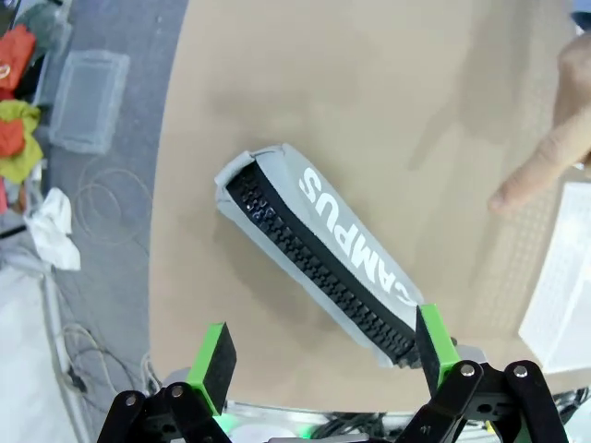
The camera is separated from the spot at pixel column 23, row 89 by 85.6 cm.
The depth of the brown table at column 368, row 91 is 27.1 cm.
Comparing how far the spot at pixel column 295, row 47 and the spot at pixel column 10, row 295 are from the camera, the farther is the spot at pixel column 10, row 295.
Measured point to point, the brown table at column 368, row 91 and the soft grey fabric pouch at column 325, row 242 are 14.9 cm apart.
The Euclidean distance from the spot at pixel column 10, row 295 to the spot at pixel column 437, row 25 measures 154.3 cm.
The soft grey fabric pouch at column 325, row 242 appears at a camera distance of 20.9 cm.
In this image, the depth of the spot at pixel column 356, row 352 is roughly 33.3 cm.
